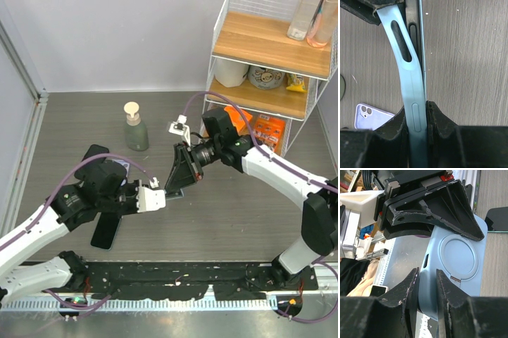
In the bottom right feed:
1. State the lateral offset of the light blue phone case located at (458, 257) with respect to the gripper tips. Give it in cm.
3.5 centimeters right.
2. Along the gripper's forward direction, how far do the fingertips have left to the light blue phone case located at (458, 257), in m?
Approximately 0.027 meters.
